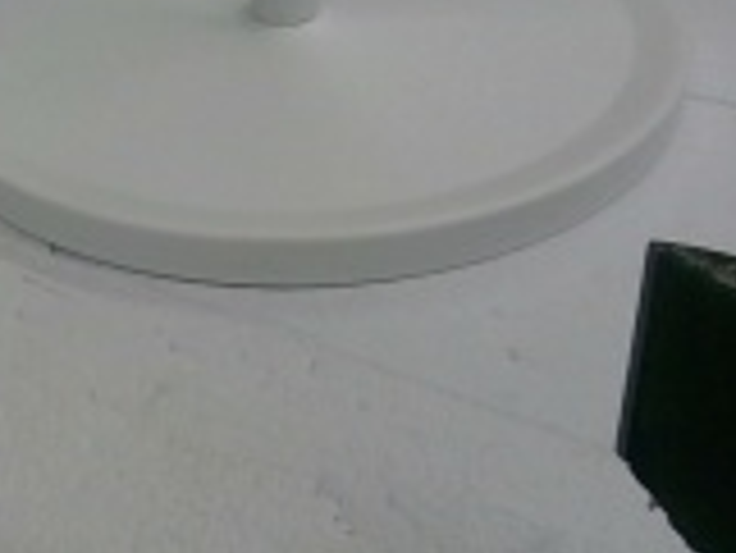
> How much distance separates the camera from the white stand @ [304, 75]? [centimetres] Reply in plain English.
Estimated at 25.1 centimetres.
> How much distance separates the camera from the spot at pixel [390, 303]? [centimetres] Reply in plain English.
Estimated at 20.5 centimetres.
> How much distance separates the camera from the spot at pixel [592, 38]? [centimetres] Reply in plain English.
Estimated at 26.9 centimetres.
